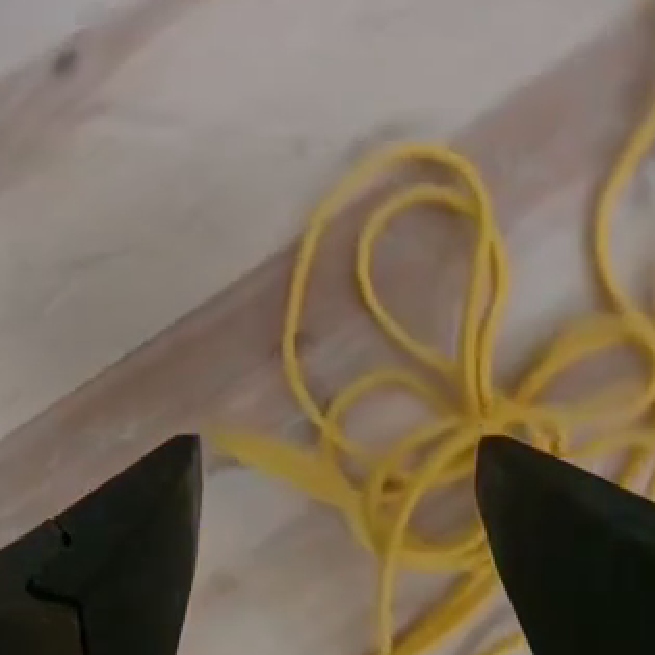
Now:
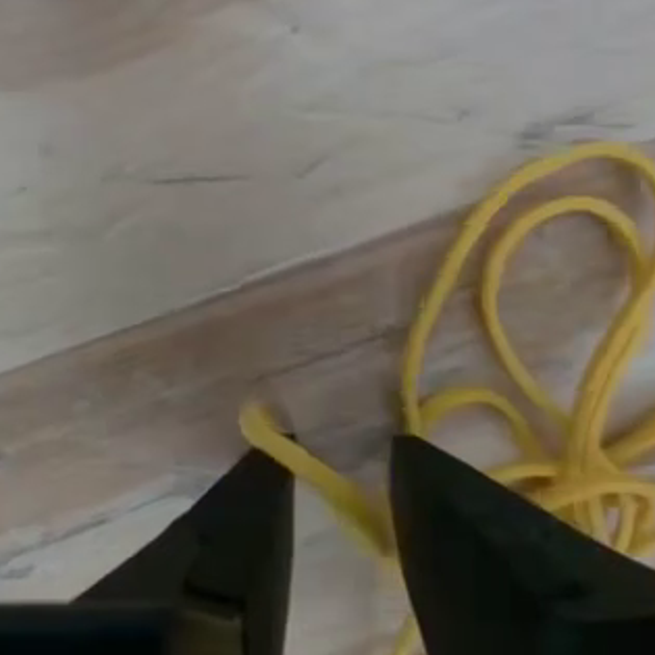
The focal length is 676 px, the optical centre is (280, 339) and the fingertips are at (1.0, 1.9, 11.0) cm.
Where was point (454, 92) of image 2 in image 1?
[278, 134]
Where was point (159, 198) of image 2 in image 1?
[73, 279]
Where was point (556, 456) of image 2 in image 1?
[459, 408]
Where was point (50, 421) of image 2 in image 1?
[31, 482]
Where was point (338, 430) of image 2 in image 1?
[277, 430]
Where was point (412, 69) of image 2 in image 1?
[240, 127]
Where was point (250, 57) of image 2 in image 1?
[114, 152]
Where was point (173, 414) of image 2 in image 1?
[134, 450]
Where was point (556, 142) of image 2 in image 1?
[375, 151]
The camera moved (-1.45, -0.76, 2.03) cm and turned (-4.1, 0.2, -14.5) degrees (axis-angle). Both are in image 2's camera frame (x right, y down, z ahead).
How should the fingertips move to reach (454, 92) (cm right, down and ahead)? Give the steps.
In image 1: (278, 134)
Lens distortion: small
Without the rotation = (278, 134) rotated by (4.1, -0.2, 14.5) degrees = (334, 86)
Disparity in x = 334 − 454 = -120 px
Pixels from centre = 334 − 280 = 54 px
Depth = (focal length × move right − pixels from centre × move ahead) ÷ disparity = (676 × (-1.45) − 54 × 2.03) ÷ (-120) = (-980.2 − 109.62) ÷ (-120) = -1089.82 ÷ (-120) = 9.1 cm
Right of the camera = (x − centre x) × depth ÷ focal length = (454 − 280) × 9.1 ÷ 676 = 2.3 cm
Down from the camera = (y − centre y) × depth ÷ focal length = (92 − 339) × 9.1 ÷ 676 = -3.3 cm
Offset = (right, down, depth) − fingertips = (2.3, -3.3, 9.1) − (1.0, 1.9, 11.0) = (1.3, -5.2, -1.9) cm
Is that point where the fingertips would close? no
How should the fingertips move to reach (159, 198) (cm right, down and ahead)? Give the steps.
In image 1: (73, 279)
Lens distortion: small
Without the rotation = (73, 279) rotated by (4.1, -0.2, 14.5) degrees = (96, 179)
Disparity in x = 96 − 159 = -63 px
Pixels from centre = 96 − 280 = -184 px
Depth = (focal length × move right − pixels from centre × move ahead) ÷ disparity = (676 × (-1.45) − (-184) × 2.03) ÷ (-63) = (-980.2 − (-373.52)) ÷ (-63) = -606.68 ÷ (-63) = 9.6 cm
Right of the camera = (x − centre x) × depth ÷ focal length = (159 − 280) × 9.6 ÷ 676 = -1.7 cm
Down from the camera = (y − centre y) × depth ÷ focal length = (198 − 339) × 9.6 ÷ 676 = -2.0 cm
Offset = (right, down, depth) − fingertips = (-1.7, -2.0, 9.6) − (1.0, 1.9, 11.0) = (-2.7, -3.9, -1.4) cm
Is that point where the fingertips would close? no
